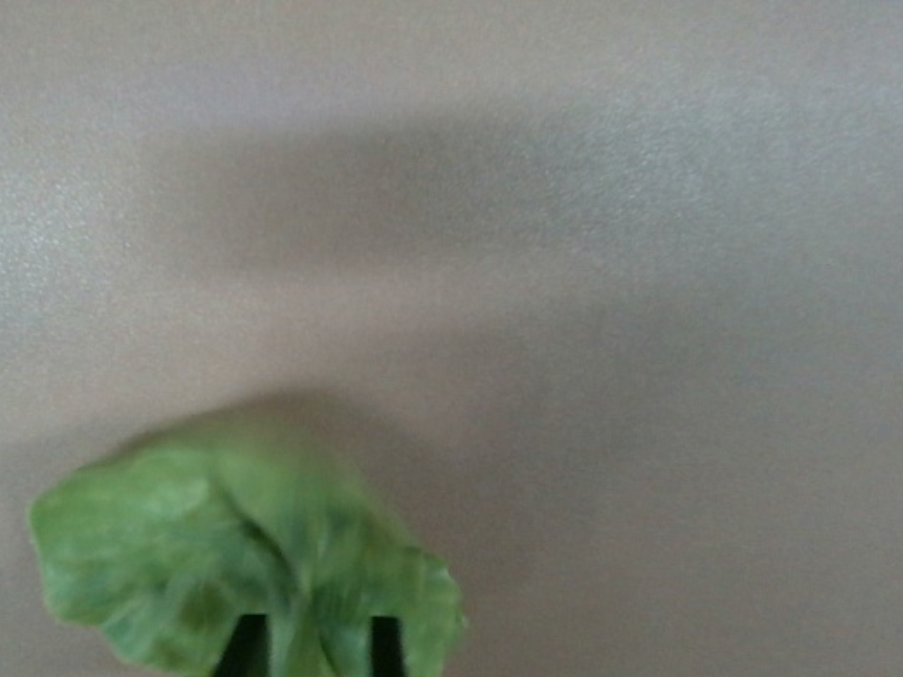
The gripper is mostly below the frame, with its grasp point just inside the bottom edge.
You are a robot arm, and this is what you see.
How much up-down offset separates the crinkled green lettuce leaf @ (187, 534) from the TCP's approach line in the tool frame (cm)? Up: 3.4 centimeters
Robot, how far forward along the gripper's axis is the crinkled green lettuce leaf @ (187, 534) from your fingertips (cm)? 0.5 centimeters
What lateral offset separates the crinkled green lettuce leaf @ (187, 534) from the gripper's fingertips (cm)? Left: 3.3 centimeters
